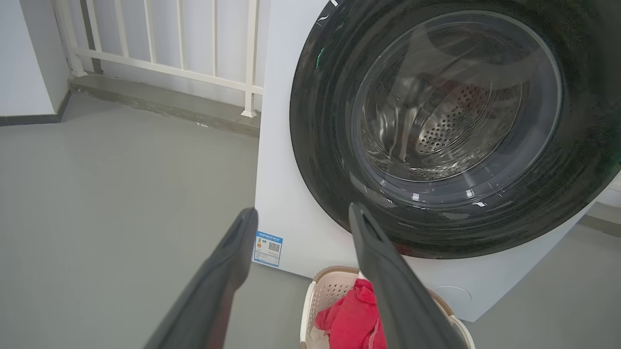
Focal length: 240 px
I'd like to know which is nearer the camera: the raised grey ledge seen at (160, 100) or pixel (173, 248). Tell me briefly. Should be pixel (173, 248).
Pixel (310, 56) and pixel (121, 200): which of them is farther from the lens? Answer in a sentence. Pixel (121, 200) sits farther back.
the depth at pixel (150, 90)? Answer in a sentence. Its depth is about 125.1 cm.
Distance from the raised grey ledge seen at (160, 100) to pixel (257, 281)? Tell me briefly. About 108.3 cm apart.
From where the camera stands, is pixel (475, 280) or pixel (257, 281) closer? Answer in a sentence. Pixel (475, 280) is closer to the camera.
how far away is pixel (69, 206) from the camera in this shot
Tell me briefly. Roughly 65.0 cm from the viewpoint.
